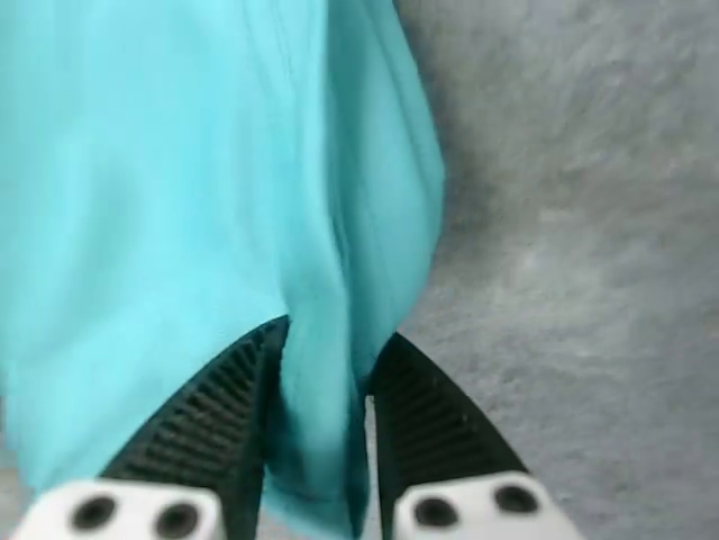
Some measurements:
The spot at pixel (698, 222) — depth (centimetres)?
~15 cm
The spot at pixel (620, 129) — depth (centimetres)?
~14 cm
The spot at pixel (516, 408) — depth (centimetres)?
~18 cm
